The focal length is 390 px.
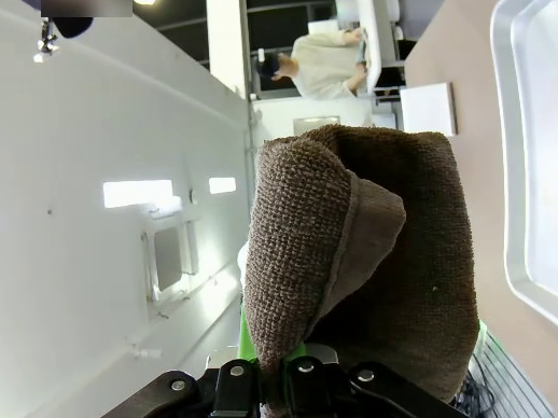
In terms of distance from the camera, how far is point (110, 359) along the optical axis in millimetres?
2378

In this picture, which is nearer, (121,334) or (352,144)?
(352,144)

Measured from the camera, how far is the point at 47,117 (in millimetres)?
1995

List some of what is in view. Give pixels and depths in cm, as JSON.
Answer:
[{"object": "brown terry cloth", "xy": [364, 250], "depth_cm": 11.0}]

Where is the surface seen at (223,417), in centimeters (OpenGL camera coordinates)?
(-1.3, -5.0, -8.4)

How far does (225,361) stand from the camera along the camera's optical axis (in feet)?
0.360

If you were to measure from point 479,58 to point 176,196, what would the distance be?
3.355 metres

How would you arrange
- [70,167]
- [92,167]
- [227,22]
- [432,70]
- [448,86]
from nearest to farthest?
[448,86] < [432,70] < [70,167] < [92,167] < [227,22]

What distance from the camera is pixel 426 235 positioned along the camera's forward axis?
136 millimetres

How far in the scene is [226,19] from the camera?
18.337 ft

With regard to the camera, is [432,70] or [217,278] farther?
[217,278]

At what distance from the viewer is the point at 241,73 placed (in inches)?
223.86

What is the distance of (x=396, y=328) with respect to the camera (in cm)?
14.1

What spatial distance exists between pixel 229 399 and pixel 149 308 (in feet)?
10.375

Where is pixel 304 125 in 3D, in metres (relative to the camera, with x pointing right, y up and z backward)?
(0.388, 1.254, -5.834)

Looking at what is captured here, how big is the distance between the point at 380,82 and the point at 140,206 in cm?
204.1

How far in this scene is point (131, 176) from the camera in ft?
9.536

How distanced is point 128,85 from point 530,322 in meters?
3.116
